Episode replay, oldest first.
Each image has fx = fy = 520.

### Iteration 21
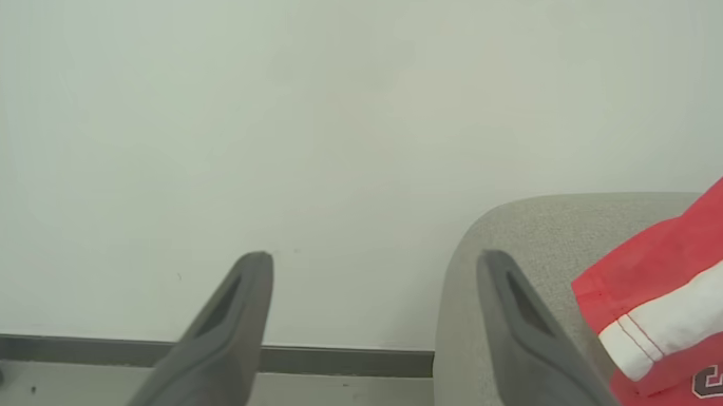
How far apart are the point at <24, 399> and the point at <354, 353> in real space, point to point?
~0.483 metres.
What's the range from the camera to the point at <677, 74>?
~0.525 metres.
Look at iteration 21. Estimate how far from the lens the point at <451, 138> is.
~0.587 metres.
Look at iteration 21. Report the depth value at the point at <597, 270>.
~0.282 metres.

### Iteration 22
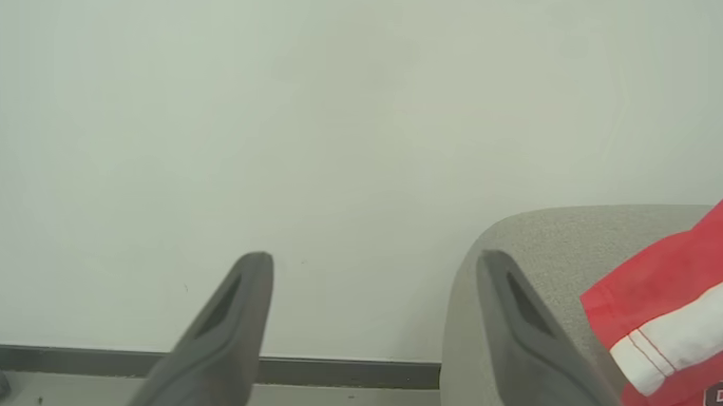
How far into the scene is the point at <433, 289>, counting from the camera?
~0.670 metres.
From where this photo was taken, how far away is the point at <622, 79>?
~0.534 metres.
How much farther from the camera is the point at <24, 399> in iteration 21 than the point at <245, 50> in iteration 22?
0.161 metres.
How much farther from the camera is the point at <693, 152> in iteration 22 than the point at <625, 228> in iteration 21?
0.124 metres.
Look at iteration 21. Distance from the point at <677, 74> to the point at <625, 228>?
~0.211 metres.
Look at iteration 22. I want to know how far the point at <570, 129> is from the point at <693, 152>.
~0.141 metres.
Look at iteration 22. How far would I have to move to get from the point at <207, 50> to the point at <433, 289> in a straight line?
~0.391 metres.
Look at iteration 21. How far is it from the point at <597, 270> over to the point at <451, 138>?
~0.326 metres.
